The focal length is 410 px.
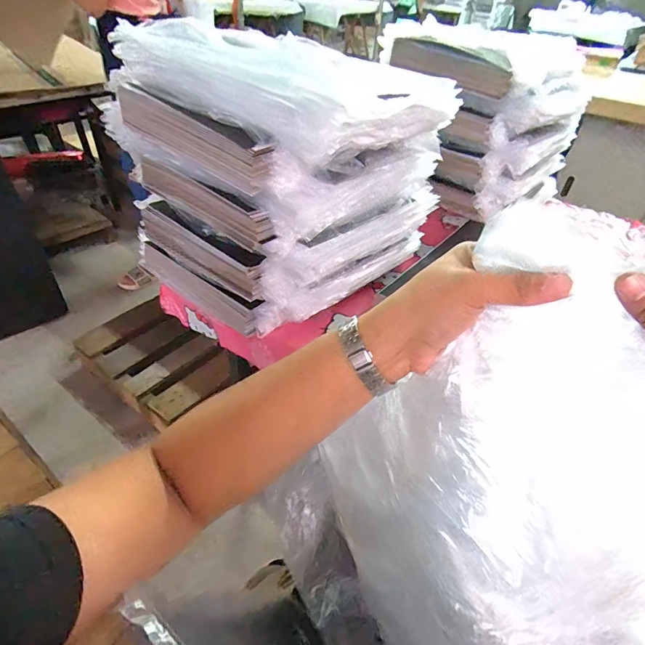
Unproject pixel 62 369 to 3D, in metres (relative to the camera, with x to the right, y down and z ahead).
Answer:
(-0.910, 0.164, 1.435)

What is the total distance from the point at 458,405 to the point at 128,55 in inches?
24.67

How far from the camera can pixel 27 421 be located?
4.502 ft

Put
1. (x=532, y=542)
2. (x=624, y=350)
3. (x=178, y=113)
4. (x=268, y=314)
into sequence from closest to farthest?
(x=624, y=350) → (x=532, y=542) → (x=178, y=113) → (x=268, y=314)

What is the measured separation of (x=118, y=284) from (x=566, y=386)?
1.805 metres

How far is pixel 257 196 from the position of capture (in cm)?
48.2

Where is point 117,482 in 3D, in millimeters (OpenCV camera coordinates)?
(-150, 117, 300)

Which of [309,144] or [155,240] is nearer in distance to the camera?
[309,144]

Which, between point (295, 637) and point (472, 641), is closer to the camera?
point (472, 641)

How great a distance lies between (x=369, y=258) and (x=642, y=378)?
1.422 ft

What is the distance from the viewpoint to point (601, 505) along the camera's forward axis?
10.10 inches

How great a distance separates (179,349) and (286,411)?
118.7cm

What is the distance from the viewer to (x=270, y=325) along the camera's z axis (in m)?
0.594

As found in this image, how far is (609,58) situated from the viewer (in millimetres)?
1932

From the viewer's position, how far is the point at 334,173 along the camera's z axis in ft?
1.560

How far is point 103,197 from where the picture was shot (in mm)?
2184

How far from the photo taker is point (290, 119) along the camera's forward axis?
1.457 feet

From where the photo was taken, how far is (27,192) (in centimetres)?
201.0

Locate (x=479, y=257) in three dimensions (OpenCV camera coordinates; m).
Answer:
(0.097, -0.040, 0.255)

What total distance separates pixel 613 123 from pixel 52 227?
2.441 m

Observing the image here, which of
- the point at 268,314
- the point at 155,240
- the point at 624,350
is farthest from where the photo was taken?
the point at 155,240

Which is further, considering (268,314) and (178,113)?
(268,314)
